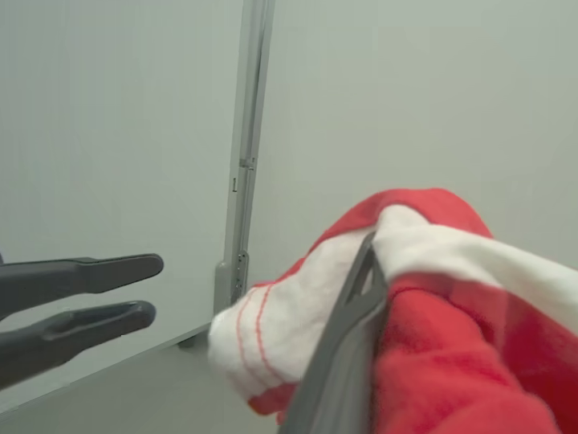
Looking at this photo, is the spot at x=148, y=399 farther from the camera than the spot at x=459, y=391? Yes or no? yes
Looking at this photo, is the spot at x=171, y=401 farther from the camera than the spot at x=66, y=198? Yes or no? yes
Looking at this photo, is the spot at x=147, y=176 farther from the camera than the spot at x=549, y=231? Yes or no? yes
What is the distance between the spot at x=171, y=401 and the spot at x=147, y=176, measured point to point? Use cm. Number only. 49.2
